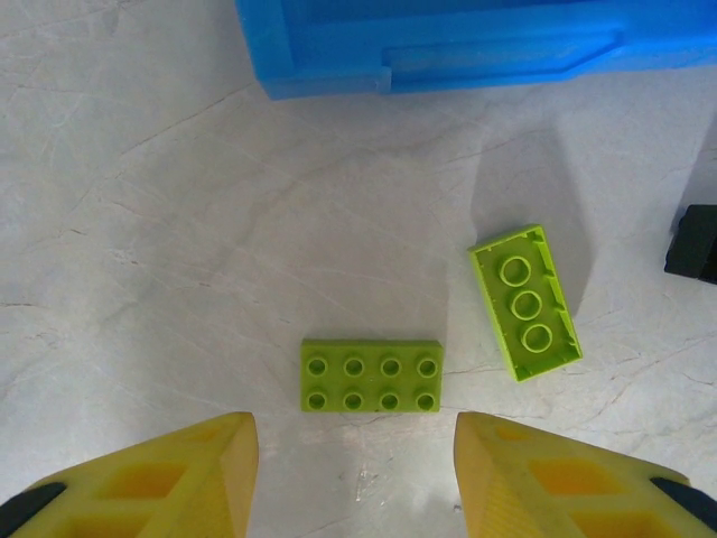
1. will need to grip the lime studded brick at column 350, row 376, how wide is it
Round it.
approx. 3 cm
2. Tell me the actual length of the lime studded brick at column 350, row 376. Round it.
approx. 6 cm
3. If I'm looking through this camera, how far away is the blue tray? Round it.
approx. 13 cm
